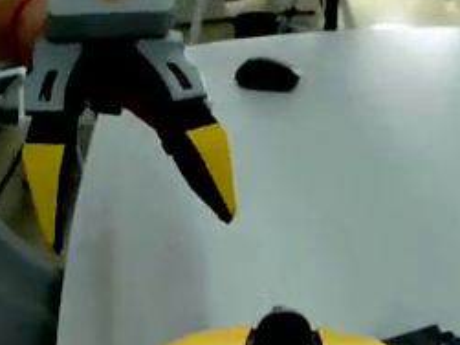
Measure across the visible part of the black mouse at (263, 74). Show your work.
Actual size ≈ 9.5 cm
Edge pixels: (237, 71), (299, 78)
Apparent size = sqrt((299 - 237)^2 + (78 - 71)^2) = 62 px
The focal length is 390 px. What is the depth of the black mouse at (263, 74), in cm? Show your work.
Depth = focal length * actual size / apparent size = 390 * 9.5 / 62 = 59.8 cm
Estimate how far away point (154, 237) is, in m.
0.369
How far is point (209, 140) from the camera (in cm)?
19.3
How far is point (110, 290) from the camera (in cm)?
31.8
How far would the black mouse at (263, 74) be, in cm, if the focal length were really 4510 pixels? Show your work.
Depth = focal length * actual size / apparent size = 4510 * 9.5 / 62 = 691.0 cm
